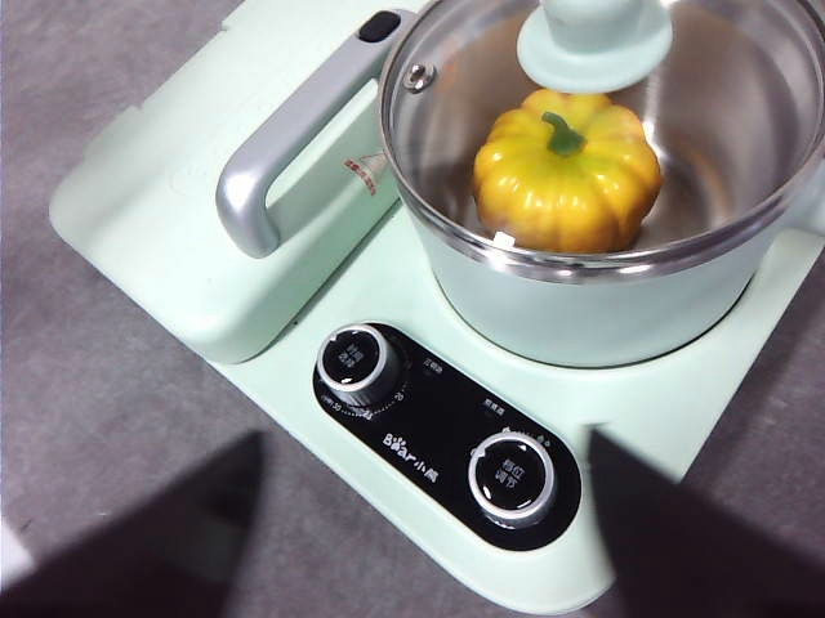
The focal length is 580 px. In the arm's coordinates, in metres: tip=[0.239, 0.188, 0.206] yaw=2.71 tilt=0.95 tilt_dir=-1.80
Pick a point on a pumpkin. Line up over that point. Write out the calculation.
Pumpkin: pixel (569, 180)
Going straight down, the gripper lands at: (506, 548)
Offset right in the image ≈ 0.043 m
Offset up in the image ≈ 0.131 m
Image right, in the arm's axes = (cos(yaw), sin(yaw)) = (cos(2.71), sin(2.71)) = (-0.908, 0.418)
Image up, in the arm's axes = (-sin(yaw), cos(yaw)) = (-0.418, -0.908)
Move = offset right · image right + offset up · image up = 0.043 · (-0.908, 0.418) + 0.131 · (-0.418, -0.908) = (-0.094, -0.101) m
Target = tip + move = (0.239, 0.188) + (-0.094, -0.101) = (0.145, 0.087) m
Distance to move = √((-0.094)² + (-0.101)²) = 0.138 m
Lined up to begin with (within 0.02 m)? 0.138 ≥ 0.02, so no
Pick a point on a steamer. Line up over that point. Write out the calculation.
Steamer: pixel (582, 314)
Going straight down, the gripper lands at: (506, 548)
Offset right in the image ≈ 0.039 m
Offset up in the image ≈ 0.068 m
Image right, in the arm's axes = (cos(yaw), sin(yaw)) = (cos(2.71), sin(2.71)) = (-0.908, 0.418)
Image up, in the arm's axes = (-sin(yaw), cos(yaw)) = (-0.418, -0.908)
Move = offset right · image right + offset up · image up = 0.039 · (-0.908, 0.418) + 0.068 · (-0.418, -0.908) = (-0.064, -0.045) m
Target = tip + move = (0.239, 0.188) + (-0.064, -0.045) = (0.175, 0.143) m
Distance to move = √((-0.064)² + (-0.045)²) = 0.078 m
Lined up to begin with (within 0.02 m)? 0.078 ≥ 0.02, so no
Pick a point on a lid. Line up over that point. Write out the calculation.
Lid: pixel (433, 110)
Going straight down, the gripper lands at: (506, 548)
Offset right in the image ≈ -0.009 m
Offset up in the image ≈ 0.163 m
Image right, in the arm's axes = (cos(yaw), sin(yaw)) = (cos(2.71), sin(2.71)) = (-0.908, 0.418)
Image up, in the arm's axes = (-sin(yaw), cos(yaw)) = (-0.418, -0.908)
Move = offset right · image right + offset up · image up = -0.009 · (-0.908, 0.418) + 0.163 · (-0.418, -0.908) = (-0.060, -0.152) m
Target = tip + move = (0.239, 0.188) + (-0.060, -0.152) = (0.179, 0.036) m
Distance to move = √((-0.060)² + (-0.152)²) = 0.163 m
Lined up to begin with (within 0.02 m)? 0.163 ≥ 0.02, so no
